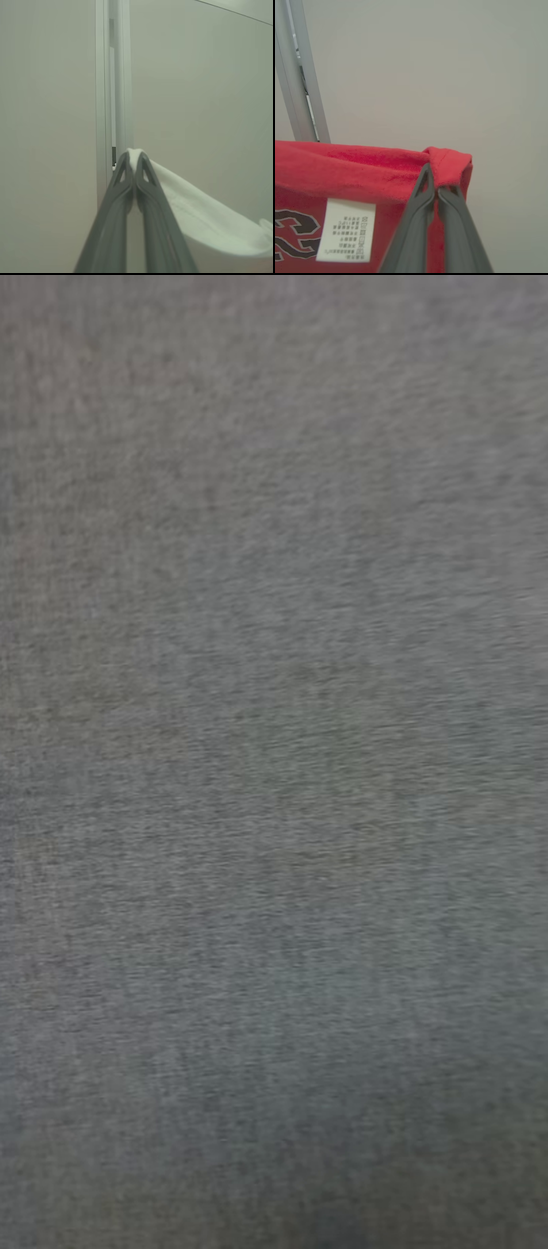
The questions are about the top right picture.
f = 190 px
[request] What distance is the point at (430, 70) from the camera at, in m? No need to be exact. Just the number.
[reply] 0.33
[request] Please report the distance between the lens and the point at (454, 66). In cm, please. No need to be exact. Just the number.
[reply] 31
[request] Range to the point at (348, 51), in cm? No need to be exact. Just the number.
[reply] 36
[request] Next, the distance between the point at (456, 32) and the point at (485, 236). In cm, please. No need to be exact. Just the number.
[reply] 40
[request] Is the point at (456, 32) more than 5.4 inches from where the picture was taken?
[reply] yes
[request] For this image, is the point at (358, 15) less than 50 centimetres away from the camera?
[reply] yes
